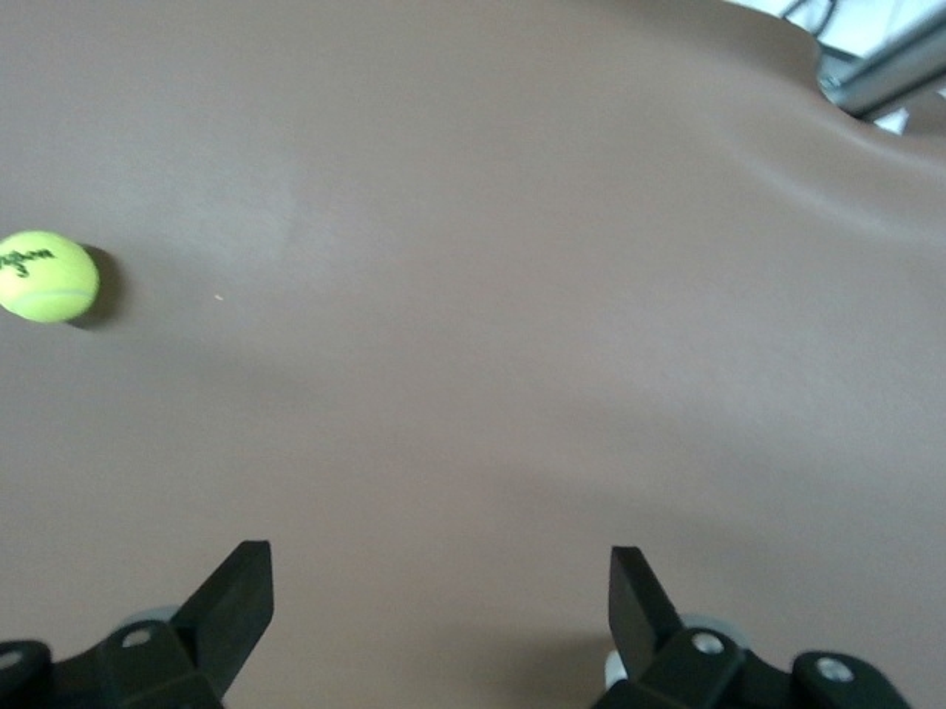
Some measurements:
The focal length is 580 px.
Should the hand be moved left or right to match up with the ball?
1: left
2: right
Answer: 1
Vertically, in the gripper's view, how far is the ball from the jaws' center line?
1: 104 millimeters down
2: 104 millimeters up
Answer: 2
